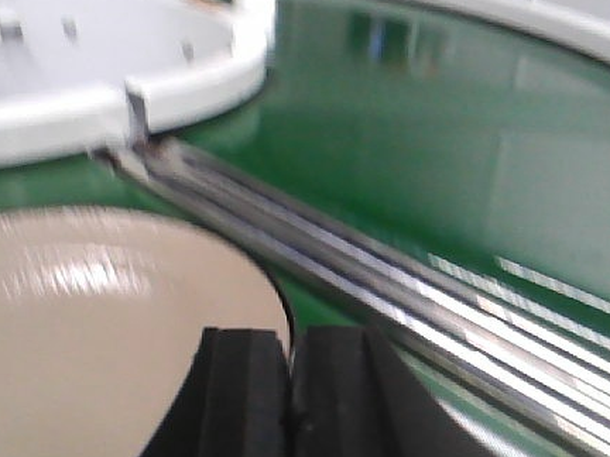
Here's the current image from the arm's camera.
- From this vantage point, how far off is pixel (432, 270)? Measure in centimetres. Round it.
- about 47 cm
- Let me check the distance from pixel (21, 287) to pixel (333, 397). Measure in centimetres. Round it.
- about 30 cm
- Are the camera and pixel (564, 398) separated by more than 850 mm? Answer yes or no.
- no
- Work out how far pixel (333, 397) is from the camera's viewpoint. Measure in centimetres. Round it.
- about 10 cm
